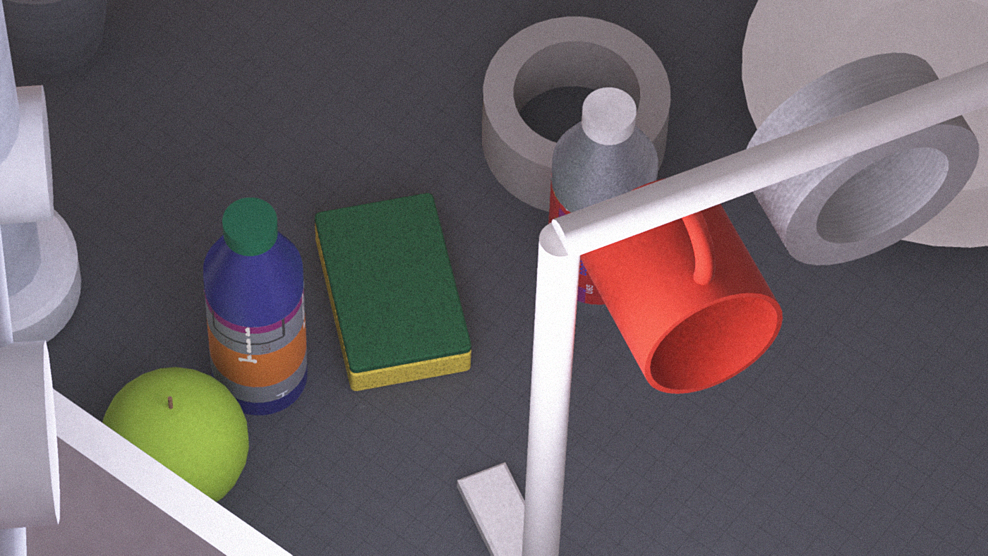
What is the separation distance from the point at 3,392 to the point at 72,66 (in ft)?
2.65

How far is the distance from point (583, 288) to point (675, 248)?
0.34m

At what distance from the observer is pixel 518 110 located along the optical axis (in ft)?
7.68

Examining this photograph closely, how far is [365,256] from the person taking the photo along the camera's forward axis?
7.398 feet

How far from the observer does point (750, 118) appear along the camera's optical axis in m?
2.35

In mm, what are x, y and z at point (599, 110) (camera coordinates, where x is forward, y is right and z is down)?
(2135, 59, -93)

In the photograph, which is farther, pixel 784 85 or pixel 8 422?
pixel 784 85

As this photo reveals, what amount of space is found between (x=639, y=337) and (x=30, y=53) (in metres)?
0.57

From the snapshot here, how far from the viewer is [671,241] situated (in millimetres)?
1911

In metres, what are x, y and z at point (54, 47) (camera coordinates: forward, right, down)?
(2.317, -0.265, -0.139)

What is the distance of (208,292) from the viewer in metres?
2.14

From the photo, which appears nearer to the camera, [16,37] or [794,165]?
[794,165]

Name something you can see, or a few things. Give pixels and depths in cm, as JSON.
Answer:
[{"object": "bottle", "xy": [256, 310], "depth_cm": 212.9}]

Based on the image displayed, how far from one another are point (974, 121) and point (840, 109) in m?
0.44

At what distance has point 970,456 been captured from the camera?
2.22 metres

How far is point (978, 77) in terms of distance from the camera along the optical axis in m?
1.89

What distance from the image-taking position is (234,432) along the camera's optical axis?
2153 millimetres

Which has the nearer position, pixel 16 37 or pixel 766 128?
pixel 766 128
